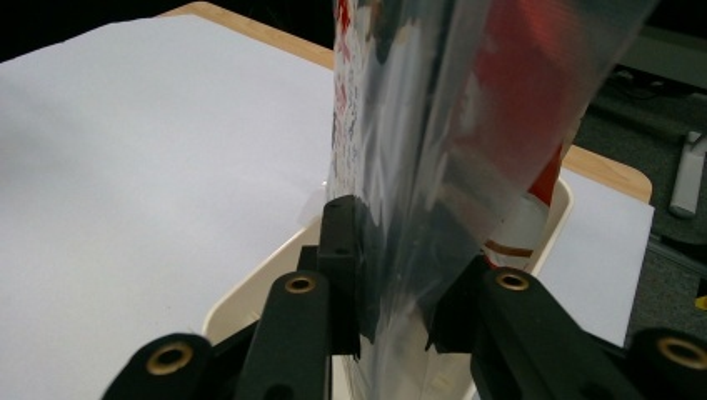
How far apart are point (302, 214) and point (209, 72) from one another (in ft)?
0.931

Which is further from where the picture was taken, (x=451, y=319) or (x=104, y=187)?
(x=104, y=187)

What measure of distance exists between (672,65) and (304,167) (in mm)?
1605

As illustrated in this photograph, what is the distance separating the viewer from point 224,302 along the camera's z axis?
0.741ft

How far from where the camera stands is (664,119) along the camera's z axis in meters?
1.605

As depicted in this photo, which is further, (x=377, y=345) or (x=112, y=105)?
(x=112, y=105)

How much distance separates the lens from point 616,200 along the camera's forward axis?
1.219 ft

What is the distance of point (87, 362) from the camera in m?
0.251

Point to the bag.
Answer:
(434, 150)

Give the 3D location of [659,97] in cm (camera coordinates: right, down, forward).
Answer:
(145.9, -48.8, 171.3)

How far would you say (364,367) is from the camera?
90 millimetres

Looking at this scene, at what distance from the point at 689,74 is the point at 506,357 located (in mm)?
1787

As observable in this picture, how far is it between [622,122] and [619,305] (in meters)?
1.656

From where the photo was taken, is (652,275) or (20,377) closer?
(20,377)

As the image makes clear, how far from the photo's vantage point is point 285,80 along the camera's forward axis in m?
0.490

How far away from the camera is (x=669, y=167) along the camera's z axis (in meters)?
1.406

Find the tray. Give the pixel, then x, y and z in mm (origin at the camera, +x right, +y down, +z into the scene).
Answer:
(250, 282), at (-67, 54, 239)

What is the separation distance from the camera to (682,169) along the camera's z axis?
135.7cm

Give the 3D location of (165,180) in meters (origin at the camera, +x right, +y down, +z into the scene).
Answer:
(-0.188, -0.019, 0.364)
